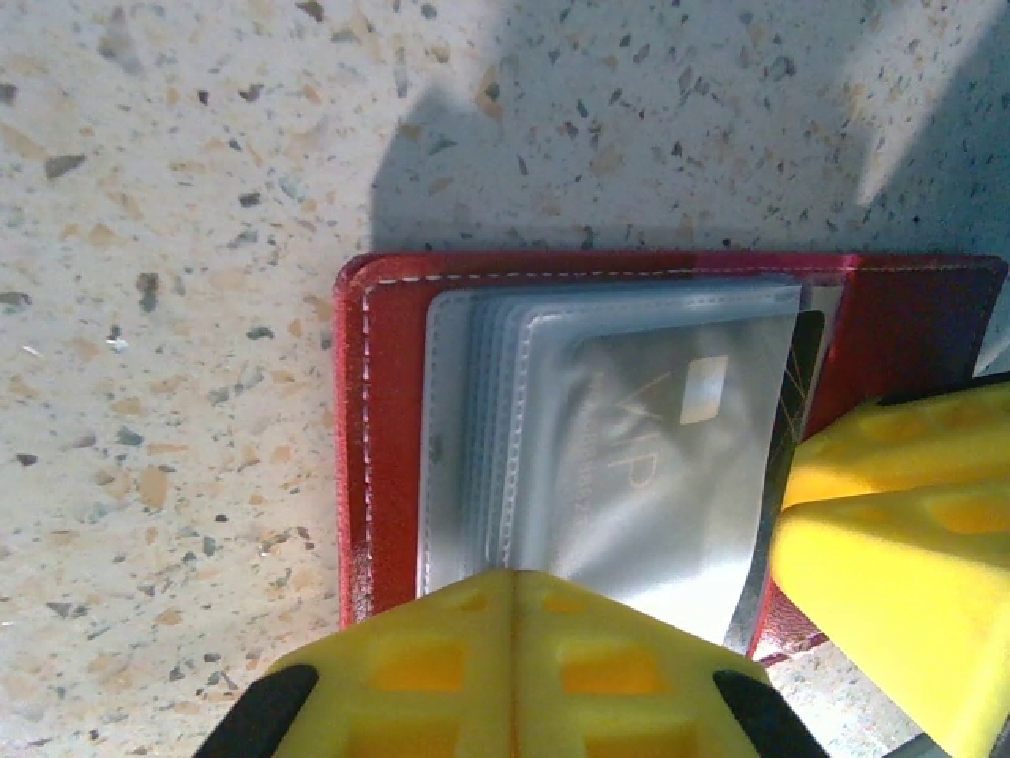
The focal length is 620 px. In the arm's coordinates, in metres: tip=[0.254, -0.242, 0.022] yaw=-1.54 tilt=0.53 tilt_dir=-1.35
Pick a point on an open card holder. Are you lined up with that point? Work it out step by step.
Open card holder: pixel (387, 442)
Spot straight below the gripper: (473, 555)
Error right in the image: about -0.015 m
Error up in the image: about 0.027 m
Image right, in the arm's axes = (cos(yaw), sin(yaw)) = (cos(-1.54), sin(-1.54)) = (0.031, -1.000)
Image up, in the arm's axes = (-sin(yaw), cos(yaw)) = (1.000, 0.031)
Move = error right * image right + error up * image up = -0.015 * (0.031, -1.000) + 0.027 * (1.000, 0.031) = (0.027, 0.016) m
Target = tip + move = (0.254, -0.242) + (0.027, 0.016) = (0.281, -0.226) m
Distance to move = sqrt(0.027^2 + 0.016^2) = 0.031 m
Lined up (within 0.02 m)? 0.031 >= 0.02, so no
